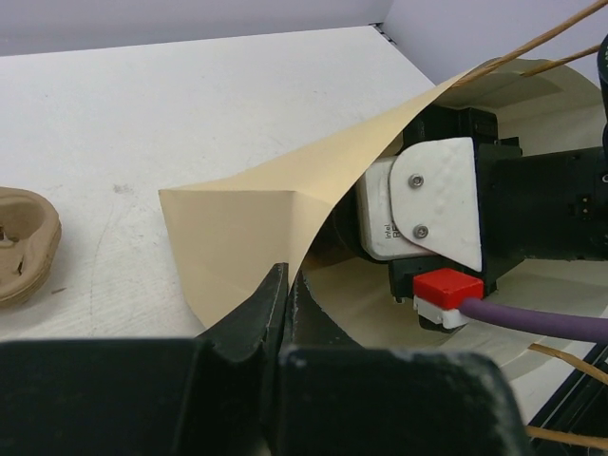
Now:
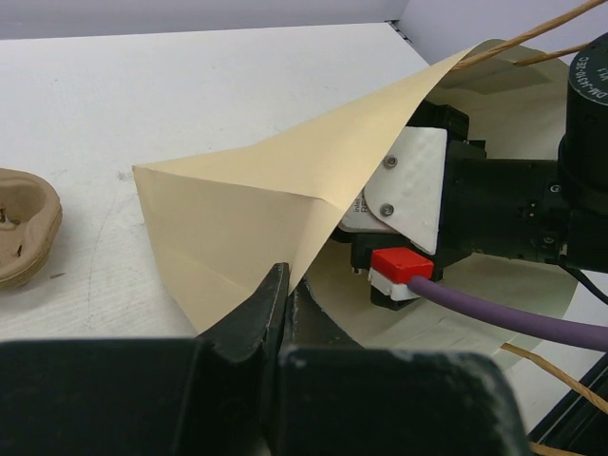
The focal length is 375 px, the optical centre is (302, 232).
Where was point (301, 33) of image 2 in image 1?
[288, 39]
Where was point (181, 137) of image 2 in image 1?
[175, 147]
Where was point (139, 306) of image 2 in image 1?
[141, 317]
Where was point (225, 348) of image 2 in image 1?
on the gripper
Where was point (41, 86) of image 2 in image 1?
[32, 102]
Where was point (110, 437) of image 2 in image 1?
on the gripper
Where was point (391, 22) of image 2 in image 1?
[376, 25]
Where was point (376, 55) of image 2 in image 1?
[363, 58]
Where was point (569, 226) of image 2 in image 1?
moved
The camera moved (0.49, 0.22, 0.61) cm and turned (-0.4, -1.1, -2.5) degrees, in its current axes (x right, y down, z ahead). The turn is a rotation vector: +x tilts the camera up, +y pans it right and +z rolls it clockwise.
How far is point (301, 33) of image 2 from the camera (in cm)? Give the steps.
Same point in image 1: (288, 39)
Lens distortion: small
With the camera's turn undone = (288, 39) rotated by (0.4, 1.1, 2.5) degrees = (304, 35)
Disparity in x = 304 - 301 = 3 px, too small to triangulate
Depth: about 67.5 cm
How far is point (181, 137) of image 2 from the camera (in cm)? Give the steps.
Same point in image 1: (175, 147)
Lens distortion: small
With the camera's turn undone = (175, 147) rotated by (0.4, 1.1, 2.5) degrees = (187, 139)
Disparity in x = 187 - 181 = 6 px, too small to triangulate
Depth: about 46.6 cm
